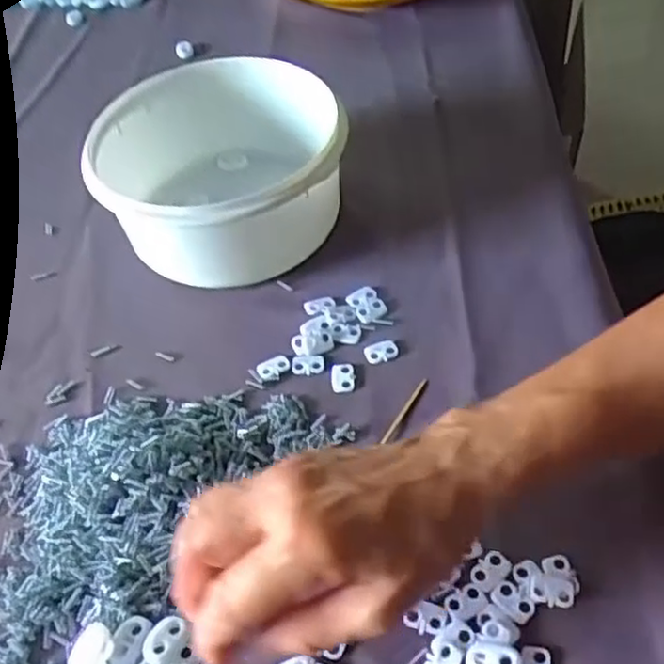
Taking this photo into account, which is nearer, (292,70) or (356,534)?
(356,534)

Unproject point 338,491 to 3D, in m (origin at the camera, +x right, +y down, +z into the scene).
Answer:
(0.002, 0.057, 0.253)

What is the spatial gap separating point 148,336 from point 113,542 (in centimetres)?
13.3

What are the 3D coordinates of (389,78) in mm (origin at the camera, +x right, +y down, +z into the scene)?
(49, -213, 590)

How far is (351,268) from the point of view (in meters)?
0.45

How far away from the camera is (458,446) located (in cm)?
27.2

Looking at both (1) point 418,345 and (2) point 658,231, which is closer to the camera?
(1) point 418,345

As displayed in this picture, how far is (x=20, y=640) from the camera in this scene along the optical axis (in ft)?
1.04

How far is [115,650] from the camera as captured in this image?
1.000 ft

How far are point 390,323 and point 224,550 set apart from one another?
0.20 metres

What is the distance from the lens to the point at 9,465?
378 millimetres

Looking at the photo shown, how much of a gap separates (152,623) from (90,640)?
27mm

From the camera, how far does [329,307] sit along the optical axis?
1.406 feet

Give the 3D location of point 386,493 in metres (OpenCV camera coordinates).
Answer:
(0.020, 0.058, 0.254)

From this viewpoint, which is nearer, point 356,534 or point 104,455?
point 356,534

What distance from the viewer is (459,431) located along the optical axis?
0.918 feet

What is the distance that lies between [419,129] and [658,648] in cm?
40.2

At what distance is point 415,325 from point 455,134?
0.22m

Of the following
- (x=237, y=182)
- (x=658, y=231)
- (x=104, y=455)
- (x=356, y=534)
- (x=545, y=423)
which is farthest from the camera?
(x=658, y=231)

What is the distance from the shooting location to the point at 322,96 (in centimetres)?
46.1

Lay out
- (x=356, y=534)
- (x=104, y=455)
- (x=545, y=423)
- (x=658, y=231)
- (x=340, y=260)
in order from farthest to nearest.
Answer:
(x=658, y=231) > (x=340, y=260) > (x=104, y=455) > (x=545, y=423) > (x=356, y=534)

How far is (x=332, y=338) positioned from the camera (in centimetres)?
41.5

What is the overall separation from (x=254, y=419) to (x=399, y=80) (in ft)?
1.12
